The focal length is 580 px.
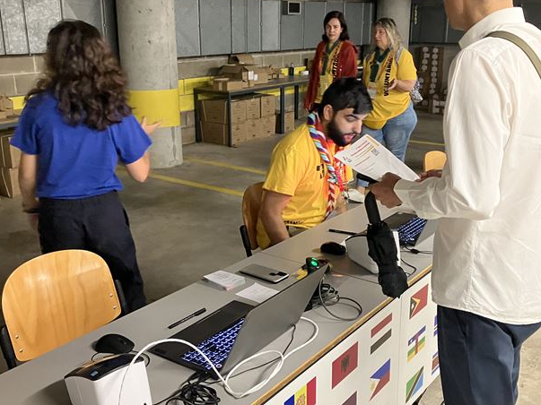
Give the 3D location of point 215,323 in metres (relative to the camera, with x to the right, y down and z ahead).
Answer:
(-0.17, 0.37, 1.80)

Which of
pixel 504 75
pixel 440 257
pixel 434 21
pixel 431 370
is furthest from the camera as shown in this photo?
pixel 434 21

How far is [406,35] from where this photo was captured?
11273 mm

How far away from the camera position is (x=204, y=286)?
2114 mm

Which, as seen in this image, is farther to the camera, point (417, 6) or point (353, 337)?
point (417, 6)

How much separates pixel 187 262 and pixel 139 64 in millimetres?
3250

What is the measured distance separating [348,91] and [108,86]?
104 cm

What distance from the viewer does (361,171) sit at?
1907 millimetres

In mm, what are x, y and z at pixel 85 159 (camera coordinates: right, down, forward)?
(-754, -178, 2420)

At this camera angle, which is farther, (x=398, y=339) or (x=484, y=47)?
(x=398, y=339)

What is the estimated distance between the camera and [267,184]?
271 cm

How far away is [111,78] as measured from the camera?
2.40m

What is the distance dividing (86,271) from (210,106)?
20.7 ft

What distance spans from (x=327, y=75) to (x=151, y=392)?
4.73m

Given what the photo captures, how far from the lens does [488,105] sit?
1340 mm

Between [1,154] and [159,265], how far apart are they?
99.0 inches

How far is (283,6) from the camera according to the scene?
9.34m

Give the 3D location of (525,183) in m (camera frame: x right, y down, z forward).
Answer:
(0.64, -0.05, 1.45)

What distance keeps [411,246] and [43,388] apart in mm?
1541

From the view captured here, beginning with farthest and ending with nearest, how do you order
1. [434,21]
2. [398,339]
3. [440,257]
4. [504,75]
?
[434,21] → [398,339] → [440,257] → [504,75]

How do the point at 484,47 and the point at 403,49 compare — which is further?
the point at 403,49

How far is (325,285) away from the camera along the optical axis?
2.06 meters

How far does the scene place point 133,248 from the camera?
2.68m
